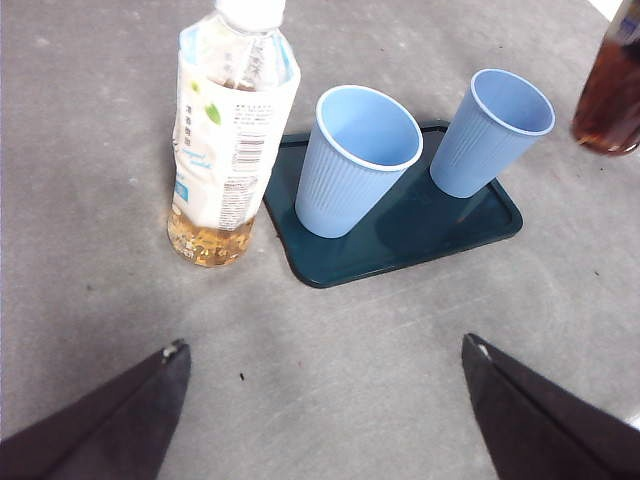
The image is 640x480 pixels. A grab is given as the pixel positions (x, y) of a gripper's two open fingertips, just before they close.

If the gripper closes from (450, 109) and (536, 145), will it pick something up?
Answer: Yes

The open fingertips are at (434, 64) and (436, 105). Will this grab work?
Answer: No

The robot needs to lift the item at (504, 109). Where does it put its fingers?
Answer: [[456, 95], [534, 152]]

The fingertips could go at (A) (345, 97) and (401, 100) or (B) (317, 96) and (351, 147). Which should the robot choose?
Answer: B

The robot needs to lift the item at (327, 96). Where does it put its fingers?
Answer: [[298, 139], [409, 180]]

